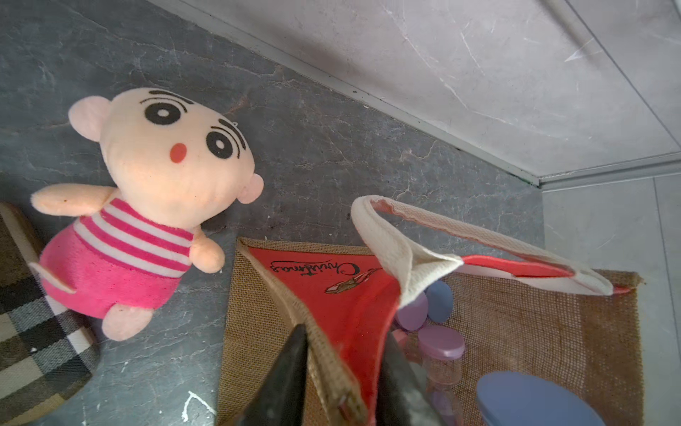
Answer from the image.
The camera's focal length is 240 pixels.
can u tell if the bag at [557, 334] is left or right of gripper
right
In gripper-forward terms, how far away is the bag at [557, 334] from the tips, in inches? Digits only.
2.6
